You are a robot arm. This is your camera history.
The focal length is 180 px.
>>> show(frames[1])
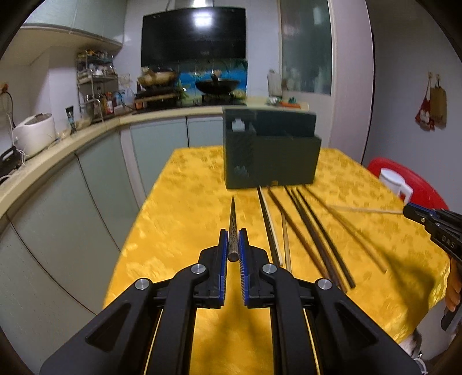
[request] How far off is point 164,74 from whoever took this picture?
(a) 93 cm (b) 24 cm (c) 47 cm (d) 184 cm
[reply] (a) 93 cm
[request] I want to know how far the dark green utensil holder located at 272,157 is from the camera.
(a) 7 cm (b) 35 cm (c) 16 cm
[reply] (b) 35 cm
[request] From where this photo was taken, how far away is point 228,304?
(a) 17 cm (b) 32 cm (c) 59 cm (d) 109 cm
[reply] (a) 17 cm
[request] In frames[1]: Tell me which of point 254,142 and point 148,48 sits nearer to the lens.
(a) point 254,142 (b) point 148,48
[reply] (a) point 254,142
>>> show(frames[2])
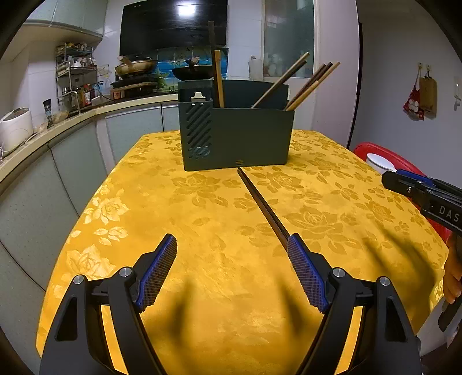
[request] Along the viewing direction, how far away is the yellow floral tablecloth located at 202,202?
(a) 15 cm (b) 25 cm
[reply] (b) 25 cm
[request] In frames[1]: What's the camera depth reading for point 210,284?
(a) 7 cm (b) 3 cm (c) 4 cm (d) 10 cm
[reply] (a) 7 cm
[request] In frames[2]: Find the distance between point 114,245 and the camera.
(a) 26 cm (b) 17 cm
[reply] (b) 17 cm
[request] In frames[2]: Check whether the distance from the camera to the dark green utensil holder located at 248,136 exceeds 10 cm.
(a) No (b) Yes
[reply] (b) Yes
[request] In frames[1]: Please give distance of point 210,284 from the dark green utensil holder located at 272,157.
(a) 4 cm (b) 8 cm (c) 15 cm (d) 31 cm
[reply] (d) 31 cm
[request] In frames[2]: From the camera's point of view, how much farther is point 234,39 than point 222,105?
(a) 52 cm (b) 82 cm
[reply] (b) 82 cm
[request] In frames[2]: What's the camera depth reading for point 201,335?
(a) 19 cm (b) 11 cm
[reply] (b) 11 cm
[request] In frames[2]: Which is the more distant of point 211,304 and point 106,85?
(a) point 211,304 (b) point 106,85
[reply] (b) point 106,85
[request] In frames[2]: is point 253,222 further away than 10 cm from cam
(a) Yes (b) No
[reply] (a) Yes
